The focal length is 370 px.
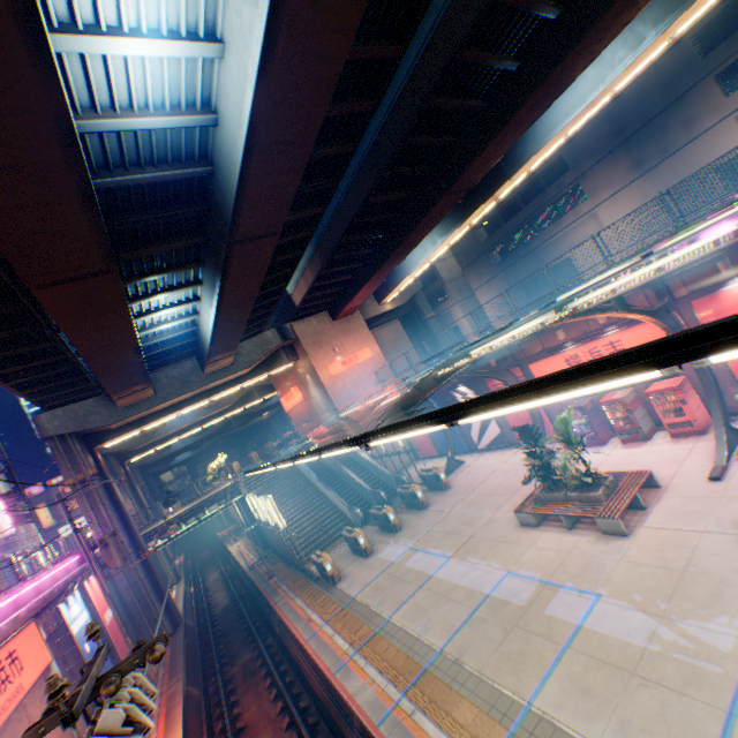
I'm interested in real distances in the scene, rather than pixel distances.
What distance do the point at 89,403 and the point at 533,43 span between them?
28878 millimetres

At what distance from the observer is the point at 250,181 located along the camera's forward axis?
1023 cm

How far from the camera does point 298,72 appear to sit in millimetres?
7828

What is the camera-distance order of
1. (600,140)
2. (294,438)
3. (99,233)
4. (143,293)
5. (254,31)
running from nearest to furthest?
1. (254,31)
2. (99,233)
3. (143,293)
4. (294,438)
5. (600,140)

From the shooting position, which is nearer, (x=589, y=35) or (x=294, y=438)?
(x=589, y=35)

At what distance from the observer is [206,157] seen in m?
10.8

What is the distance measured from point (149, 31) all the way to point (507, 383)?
17.4 meters

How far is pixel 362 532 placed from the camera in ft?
60.6

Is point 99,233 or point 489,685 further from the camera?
point 99,233

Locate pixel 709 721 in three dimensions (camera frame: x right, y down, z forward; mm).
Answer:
(5436, 5620, 5887)

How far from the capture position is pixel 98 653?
361 cm

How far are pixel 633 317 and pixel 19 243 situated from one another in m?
16.7

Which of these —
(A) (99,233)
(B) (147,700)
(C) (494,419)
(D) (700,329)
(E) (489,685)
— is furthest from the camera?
(C) (494,419)

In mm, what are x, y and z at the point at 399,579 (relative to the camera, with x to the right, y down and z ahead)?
(1221, 8412, 14750)

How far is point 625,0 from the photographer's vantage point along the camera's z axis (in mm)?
11180

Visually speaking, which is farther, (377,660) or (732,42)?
(732,42)

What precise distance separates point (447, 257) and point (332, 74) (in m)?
44.1

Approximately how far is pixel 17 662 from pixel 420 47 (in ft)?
77.0

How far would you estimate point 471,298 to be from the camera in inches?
1959

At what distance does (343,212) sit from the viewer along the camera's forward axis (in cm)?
1945

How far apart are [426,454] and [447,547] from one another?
14.8 m

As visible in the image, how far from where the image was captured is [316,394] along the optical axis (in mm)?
32094

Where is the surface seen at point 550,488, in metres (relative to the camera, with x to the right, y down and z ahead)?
(6.64, 4.36, 13.49)
